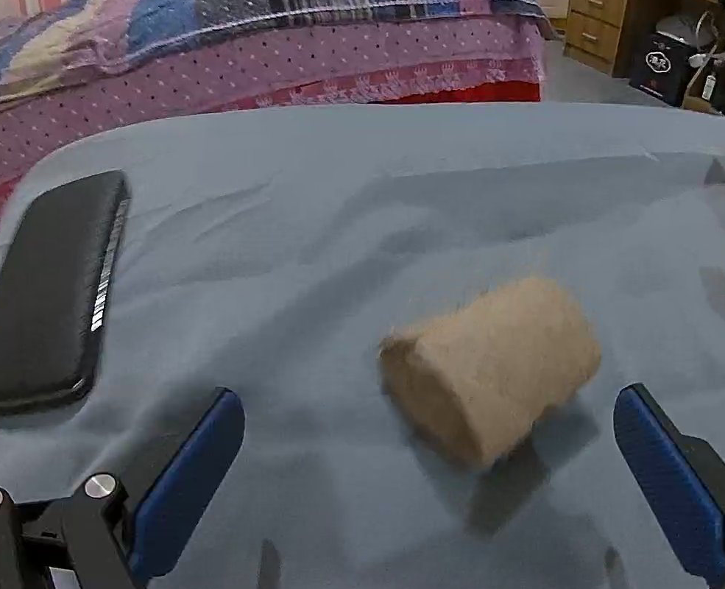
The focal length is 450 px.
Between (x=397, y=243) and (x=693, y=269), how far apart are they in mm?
156

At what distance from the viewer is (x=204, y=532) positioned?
127 mm

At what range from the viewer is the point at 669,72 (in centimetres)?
155.7

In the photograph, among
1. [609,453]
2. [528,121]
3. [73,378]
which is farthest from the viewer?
[528,121]

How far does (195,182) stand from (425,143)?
0.14m

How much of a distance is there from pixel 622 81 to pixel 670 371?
7.434 ft

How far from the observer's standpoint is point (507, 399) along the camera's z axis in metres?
0.12

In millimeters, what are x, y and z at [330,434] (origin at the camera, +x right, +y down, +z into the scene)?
(-12, 48, 151)

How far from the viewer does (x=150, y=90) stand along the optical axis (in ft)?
2.60

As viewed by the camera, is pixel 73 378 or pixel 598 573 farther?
pixel 73 378

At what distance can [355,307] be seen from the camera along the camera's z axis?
18.6cm

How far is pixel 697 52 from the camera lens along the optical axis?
140.3 centimetres

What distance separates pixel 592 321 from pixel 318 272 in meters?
0.12

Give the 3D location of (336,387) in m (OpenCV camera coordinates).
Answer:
(-0.010, 0.034, 0.163)

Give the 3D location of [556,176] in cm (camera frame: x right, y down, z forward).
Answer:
(10.7, -6.6, 23.2)

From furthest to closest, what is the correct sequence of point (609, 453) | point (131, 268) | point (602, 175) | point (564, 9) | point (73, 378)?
point (564, 9)
point (602, 175)
point (131, 268)
point (73, 378)
point (609, 453)

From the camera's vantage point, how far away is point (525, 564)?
11.4 cm

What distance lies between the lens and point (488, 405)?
12.3cm

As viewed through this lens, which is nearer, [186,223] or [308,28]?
[186,223]

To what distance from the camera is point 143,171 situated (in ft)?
0.87

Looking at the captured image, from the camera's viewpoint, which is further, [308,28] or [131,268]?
[308,28]

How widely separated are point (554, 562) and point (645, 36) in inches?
95.09

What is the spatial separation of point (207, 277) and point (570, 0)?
2.54 meters
